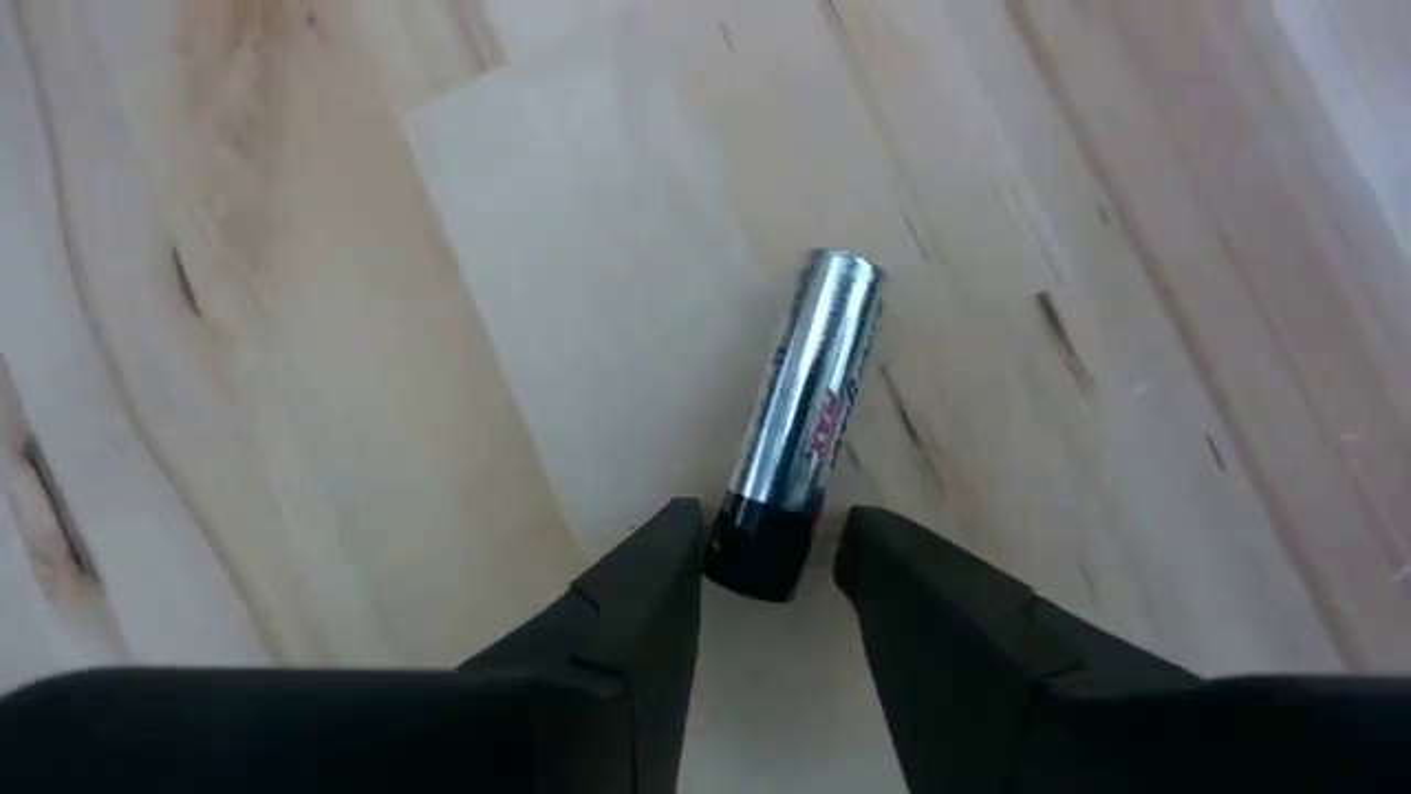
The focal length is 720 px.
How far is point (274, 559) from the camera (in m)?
0.104
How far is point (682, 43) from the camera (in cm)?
10.6
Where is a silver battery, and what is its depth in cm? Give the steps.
Position in the image: (799, 420)
Opposite edges: (741, 594), (854, 255)
Apparent size = √((854 - 741)² + (594 - 255)²) = 357 px
True size ≈ 4.8 cm
Depth = focal length × true size / apparent size = 720 × 4.8 / 357 = 9.7 cm
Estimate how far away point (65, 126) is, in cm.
11.0
